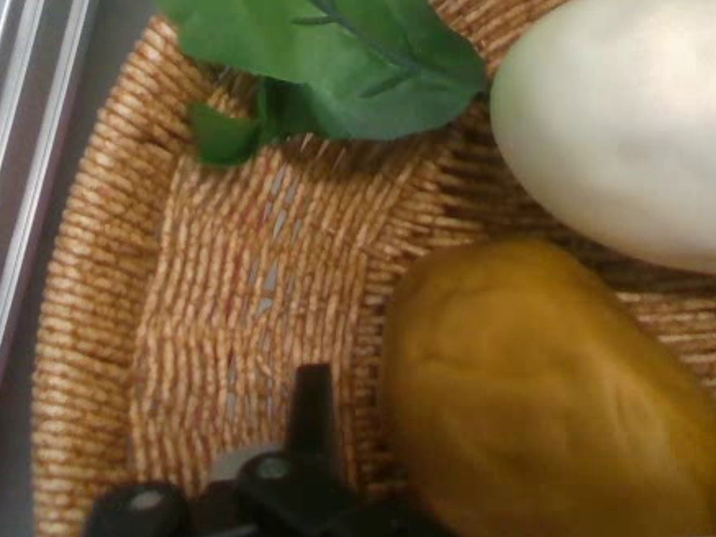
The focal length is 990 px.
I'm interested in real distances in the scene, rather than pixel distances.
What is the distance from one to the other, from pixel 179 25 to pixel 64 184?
0.249 meters

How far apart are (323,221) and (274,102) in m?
0.038

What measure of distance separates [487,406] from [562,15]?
78mm

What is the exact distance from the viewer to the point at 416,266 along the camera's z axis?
8.55 inches

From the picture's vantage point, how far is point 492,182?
244 mm

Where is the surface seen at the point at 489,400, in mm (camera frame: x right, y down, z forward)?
(24, 24, 181)

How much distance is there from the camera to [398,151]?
0.244 m

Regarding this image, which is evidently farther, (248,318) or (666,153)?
(248,318)

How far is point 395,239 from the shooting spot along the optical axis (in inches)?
9.68

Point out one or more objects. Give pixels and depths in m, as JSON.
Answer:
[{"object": "white radish", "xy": [700, 125], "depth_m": 0.176}, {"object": "yellow-brown potato", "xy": [552, 403], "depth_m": 0.175}]

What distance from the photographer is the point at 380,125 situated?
0.212 m

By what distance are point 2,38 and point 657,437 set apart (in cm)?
31.6

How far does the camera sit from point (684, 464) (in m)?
0.166

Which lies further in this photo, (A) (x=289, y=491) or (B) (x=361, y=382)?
(B) (x=361, y=382)

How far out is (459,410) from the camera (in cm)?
18.5

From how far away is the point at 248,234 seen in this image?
23.3 cm

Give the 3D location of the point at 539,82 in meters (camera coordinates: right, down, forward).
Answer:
(0.035, -0.036, 0.189)

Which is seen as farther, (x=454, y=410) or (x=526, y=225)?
(x=526, y=225)
